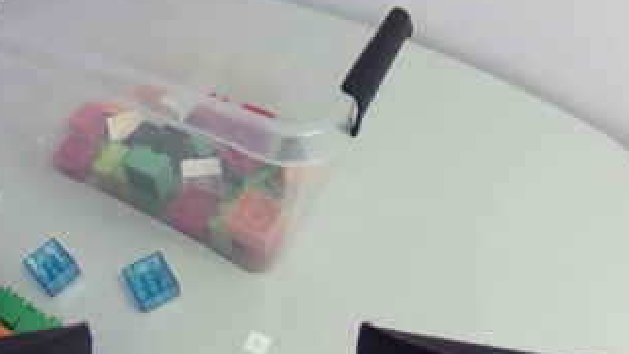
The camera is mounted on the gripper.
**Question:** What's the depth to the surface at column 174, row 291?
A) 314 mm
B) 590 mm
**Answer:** A

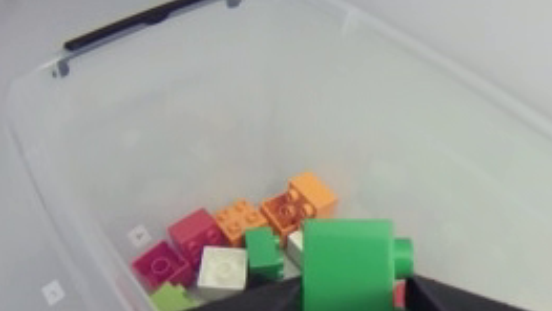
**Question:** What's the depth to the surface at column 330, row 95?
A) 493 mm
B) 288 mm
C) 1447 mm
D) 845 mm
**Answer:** B

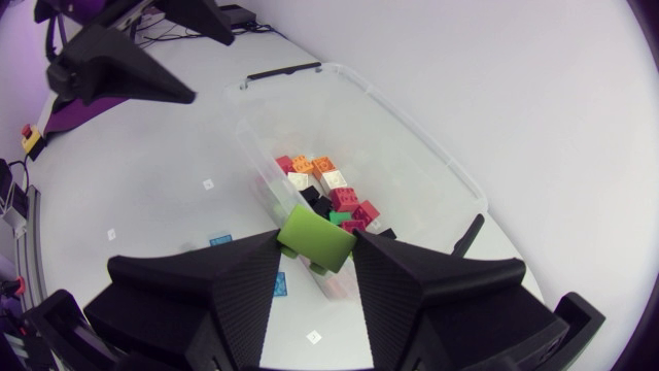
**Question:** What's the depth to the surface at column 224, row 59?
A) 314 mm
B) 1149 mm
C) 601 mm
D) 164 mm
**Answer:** C

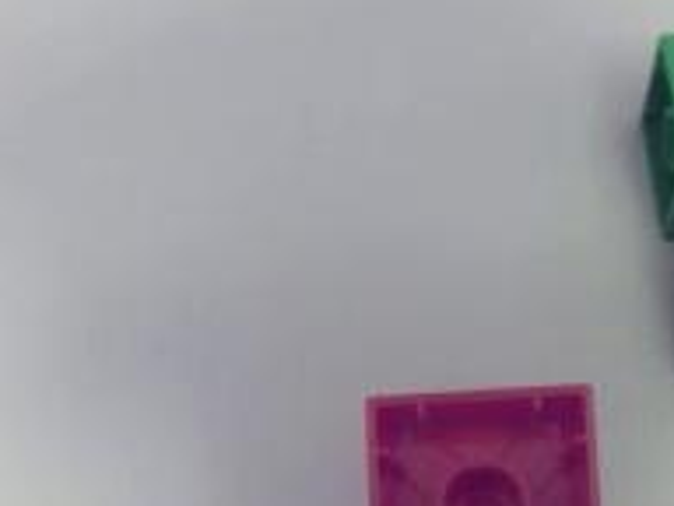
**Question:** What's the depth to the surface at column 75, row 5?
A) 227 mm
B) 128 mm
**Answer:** A

